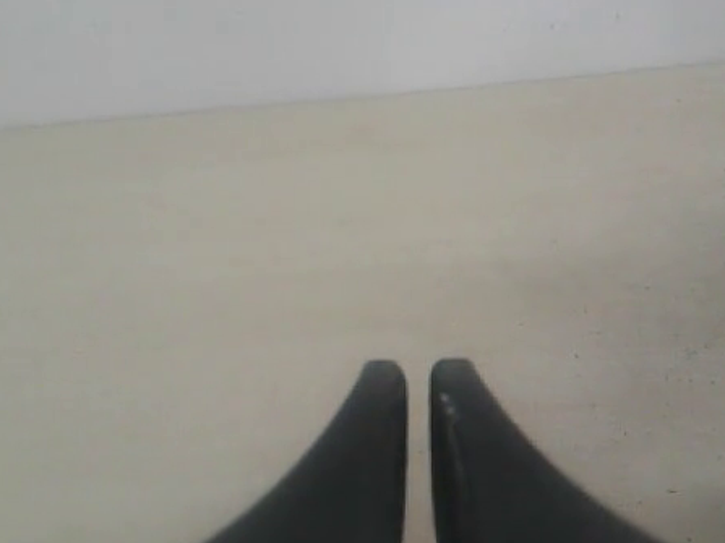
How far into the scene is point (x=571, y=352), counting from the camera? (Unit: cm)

~34.3 cm

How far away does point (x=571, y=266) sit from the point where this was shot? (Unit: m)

~0.392 m

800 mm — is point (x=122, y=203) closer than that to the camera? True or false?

true

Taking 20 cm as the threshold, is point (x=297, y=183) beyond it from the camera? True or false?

true

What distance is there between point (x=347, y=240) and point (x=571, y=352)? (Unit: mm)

~148 mm

